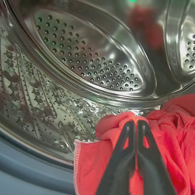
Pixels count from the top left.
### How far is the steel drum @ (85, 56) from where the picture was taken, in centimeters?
Close to 43.8 centimeters.

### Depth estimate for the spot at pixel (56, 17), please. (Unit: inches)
The depth is 15.7 inches.

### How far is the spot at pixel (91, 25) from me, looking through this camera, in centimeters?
Close to 39.1 centimeters.

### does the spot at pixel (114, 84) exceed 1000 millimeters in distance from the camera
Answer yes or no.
No.

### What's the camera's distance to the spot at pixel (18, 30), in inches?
Roughly 16.3 inches.

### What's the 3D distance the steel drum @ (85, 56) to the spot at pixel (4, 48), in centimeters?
They're about 15.7 centimeters apart.

